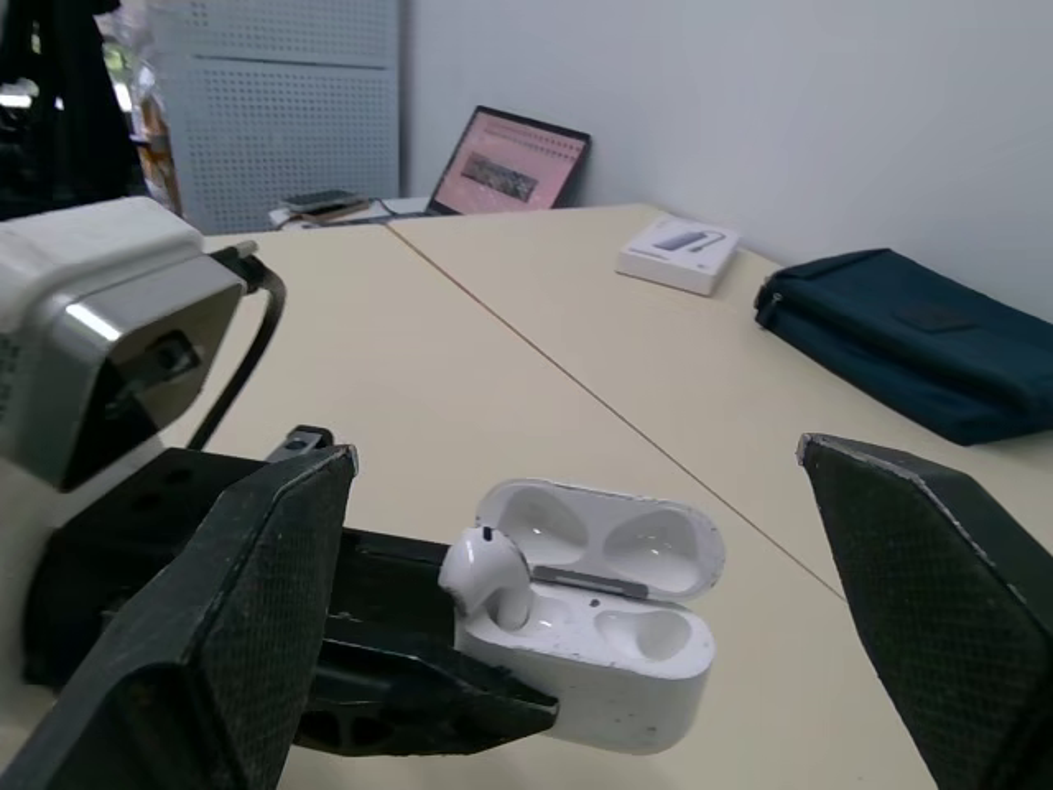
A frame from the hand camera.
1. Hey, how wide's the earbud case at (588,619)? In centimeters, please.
5.1 cm.
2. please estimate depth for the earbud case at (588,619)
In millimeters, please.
121 mm.
